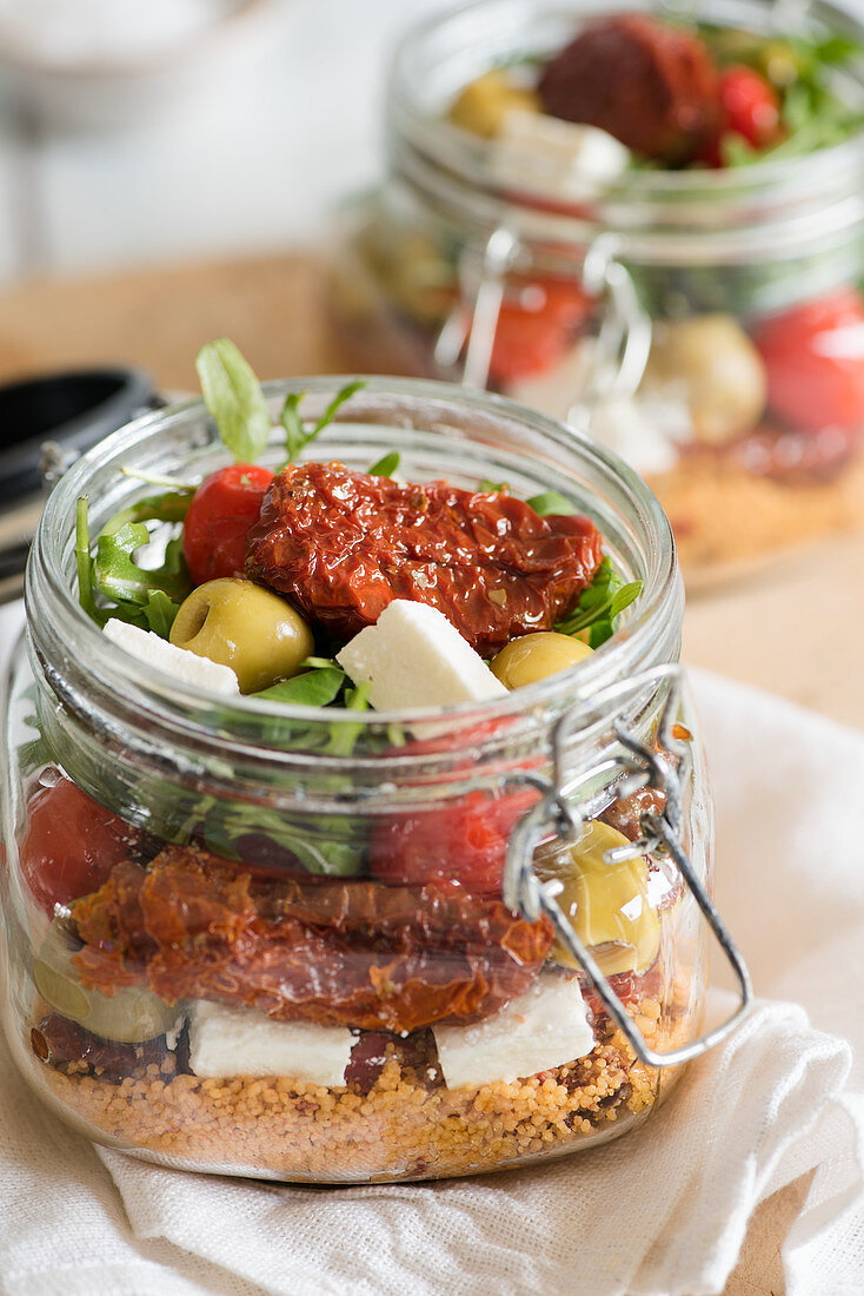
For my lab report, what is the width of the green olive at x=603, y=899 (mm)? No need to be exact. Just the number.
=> 20
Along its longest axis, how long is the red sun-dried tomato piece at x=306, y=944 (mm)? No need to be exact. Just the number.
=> 62
